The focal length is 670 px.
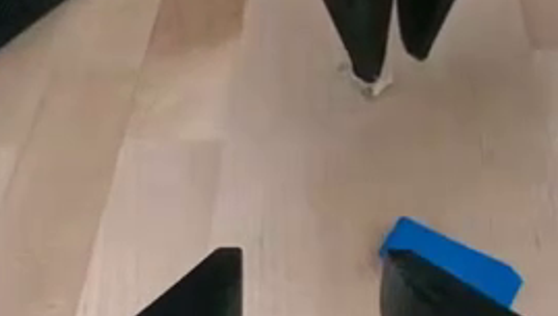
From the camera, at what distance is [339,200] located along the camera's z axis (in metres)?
0.28

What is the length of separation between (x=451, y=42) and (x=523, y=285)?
5.13 inches

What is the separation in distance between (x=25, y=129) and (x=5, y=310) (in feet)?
0.31

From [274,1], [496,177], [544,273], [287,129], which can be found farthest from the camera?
[274,1]

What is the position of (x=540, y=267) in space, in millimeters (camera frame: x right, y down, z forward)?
(97, 41, 254)

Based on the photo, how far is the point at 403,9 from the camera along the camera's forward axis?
0.999 feet

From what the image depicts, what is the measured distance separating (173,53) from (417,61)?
0.12m

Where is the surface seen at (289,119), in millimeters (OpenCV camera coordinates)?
(4, -17, 307)

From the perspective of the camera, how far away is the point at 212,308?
8.1cm

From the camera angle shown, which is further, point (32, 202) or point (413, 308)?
point (32, 202)

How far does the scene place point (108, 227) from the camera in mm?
278

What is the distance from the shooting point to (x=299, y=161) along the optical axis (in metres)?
0.29

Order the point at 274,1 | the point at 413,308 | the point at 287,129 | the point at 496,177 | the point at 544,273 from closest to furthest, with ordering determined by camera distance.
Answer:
the point at 413,308 → the point at 544,273 → the point at 496,177 → the point at 287,129 → the point at 274,1

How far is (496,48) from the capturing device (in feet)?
1.07

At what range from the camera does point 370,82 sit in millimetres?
297

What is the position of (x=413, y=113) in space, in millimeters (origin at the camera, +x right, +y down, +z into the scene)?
(60, -20, 304)

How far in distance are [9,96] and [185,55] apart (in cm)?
9.0

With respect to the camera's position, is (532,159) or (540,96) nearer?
(532,159)

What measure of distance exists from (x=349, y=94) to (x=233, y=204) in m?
0.08

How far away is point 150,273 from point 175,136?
7.0cm

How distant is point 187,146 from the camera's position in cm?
30.2

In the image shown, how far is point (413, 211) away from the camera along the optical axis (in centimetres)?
27.2

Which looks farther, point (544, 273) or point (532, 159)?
point (532, 159)
